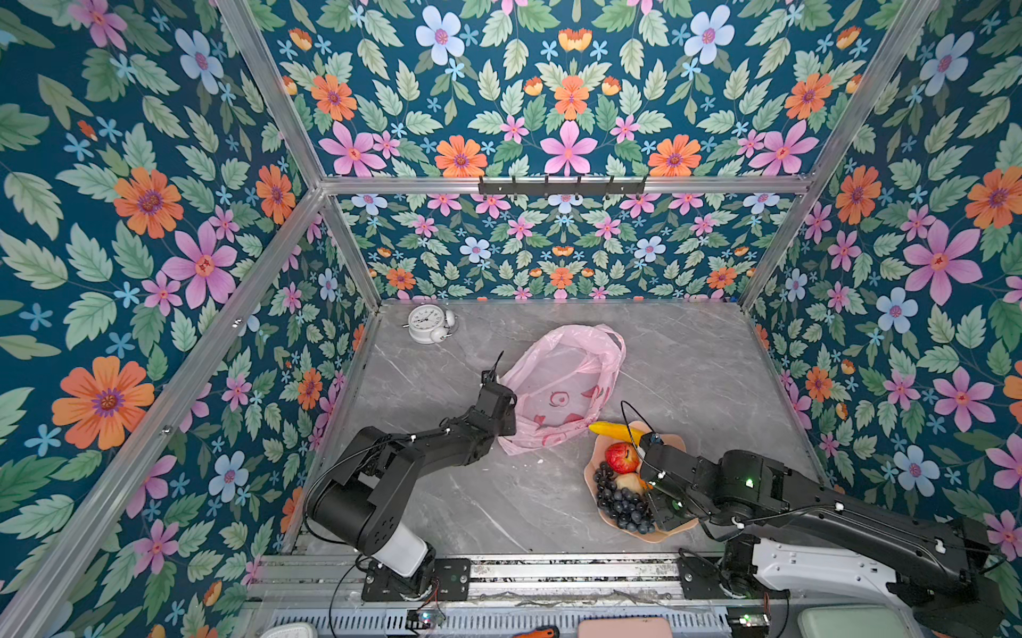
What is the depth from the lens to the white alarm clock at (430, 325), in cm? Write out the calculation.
Real span ≈ 12.4 cm
Edge pixels: (420, 344), (439, 306)
Apparent span = √((439 - 420)² + (344 - 306)²) = 42 px
Focal length ≈ 390 px
Distance from the camera = focal length × real span / apparent span = 390 × 12.4 / 42 = 115.1 cm
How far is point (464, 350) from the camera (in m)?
1.115
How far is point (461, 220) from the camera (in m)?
1.044
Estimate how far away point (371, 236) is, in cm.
108.1
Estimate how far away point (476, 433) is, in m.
0.672
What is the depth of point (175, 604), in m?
0.603
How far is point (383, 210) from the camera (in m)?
1.017
